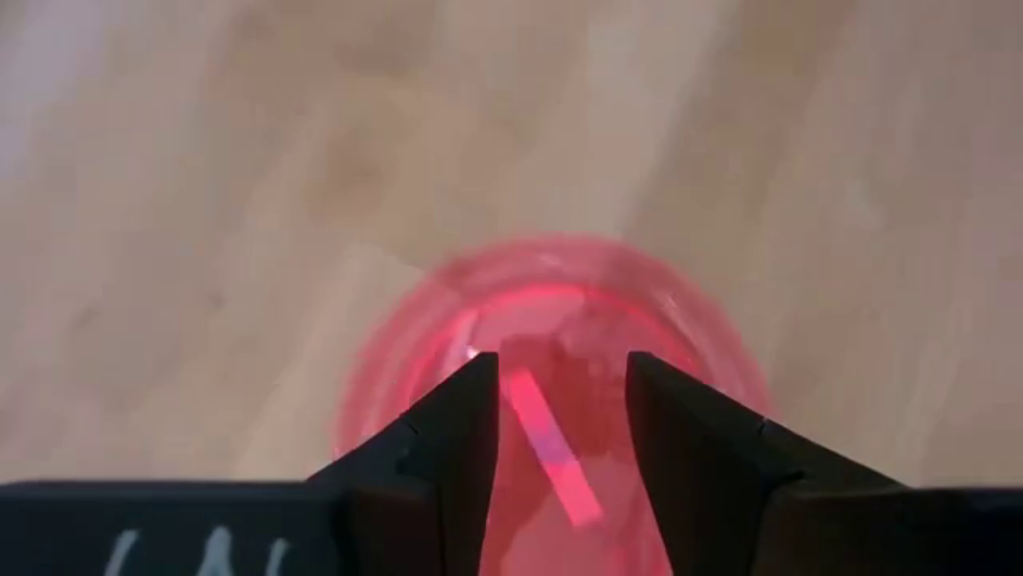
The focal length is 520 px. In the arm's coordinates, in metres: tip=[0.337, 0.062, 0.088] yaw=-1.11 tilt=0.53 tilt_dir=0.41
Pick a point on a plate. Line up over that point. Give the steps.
Plate: pixel (553, 376)
Going straight down, the gripper lands at: (537, 386)
Error right in the image ~ 0.007 m
Error up in the image ~ 0.003 m
Image right, in the arm's axes = (cos(yaw), sin(yaw)) = (cos(-1.11), sin(-1.11)) = (0.445, -0.896)
Image up, in the arm's axes = (-sin(yaw), cos(yaw)) = (0.896, 0.445)
Move = error right * image right + error up * image up = 0.007 * (0.445, -0.896) + 0.003 * (0.896, 0.445) = (0.006, -0.005) m
Target = tip + move = (0.337, 0.062) + (0.006, -0.005) = (0.343, 0.057) m
Distance to move = sqrt(0.006**2 + (-0.005)**2) = 0.008 m
Lined up before moving (within 0.02 m)? 0.008 < 0.02, so yes
